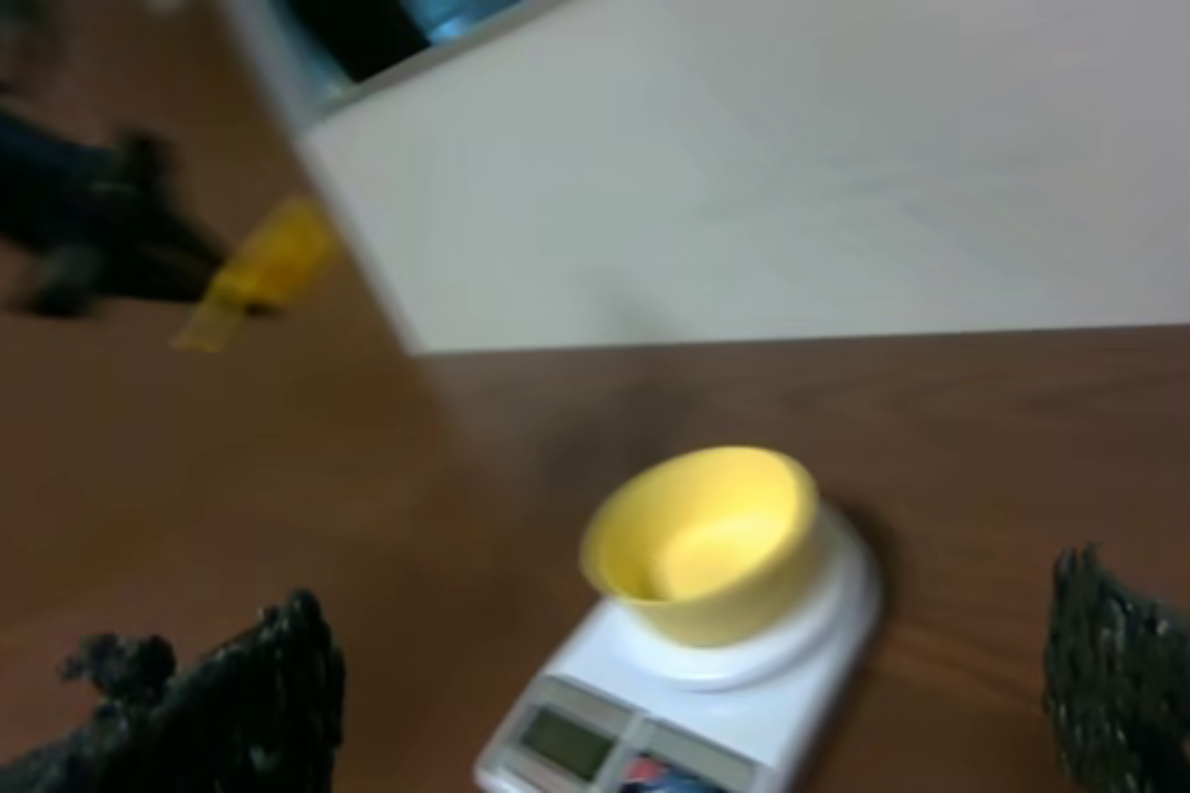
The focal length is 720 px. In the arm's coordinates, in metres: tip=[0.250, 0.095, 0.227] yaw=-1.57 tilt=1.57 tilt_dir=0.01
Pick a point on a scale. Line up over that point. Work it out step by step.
Scale: pixel (646, 714)
Going straight down, the gripper lands: below the image
Error right in the image ≈ -0.088 m
Error up in the image ≈ 0.187 m
Image right, in the arm's axes = (cos(yaw), sin(yaw)) = (cos(-1.57), sin(-1.57)) = (0.001, -1.000)
Image up, in the arm's axes = (-sin(yaw), cos(yaw)) = (1.000, 0.001)
Move = error right × image right + error up × image up = -0.088 × (0.001, -1.000) + 0.187 × (1.000, 0.001) = (0.187, 0.088) m
Target = tip + move = (0.250, 0.095) + (0.187, 0.088) = (0.437, 0.183) m
Distance to move = √(0.187² + 0.088²) = 0.207 m
Lined up already (within 0.02 m)? 0.207 ≥ 0.02, so no
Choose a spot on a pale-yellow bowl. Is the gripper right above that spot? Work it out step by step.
Pale-yellow bowl: pixel (701, 547)
Going straight down, the gripper lands: below the image
Error right in the image ≈ -0.046 m
Error up in the image ≈ 0.268 m
Image right, in the arm's axes = (cos(yaw), sin(yaw)) = (cos(-1.57), sin(-1.57)) = (0.001, -1.000)
Image up, in the arm's axes = (-sin(yaw), cos(yaw)) = (1.000, 0.001)
Move = error right × image right + error up × image up = -0.046 × (0.001, -1.000) + 0.268 × (1.000, 0.001) = (0.268, 0.046) m
Target = tip + move = (0.250, 0.095) + (0.268, 0.046) = (0.518, 0.141) m
Distance to move = √(0.268² + 0.046²) = 0.272 m
Lined up (within 0.02 m)? 0.272 ≥ 0.02, so no
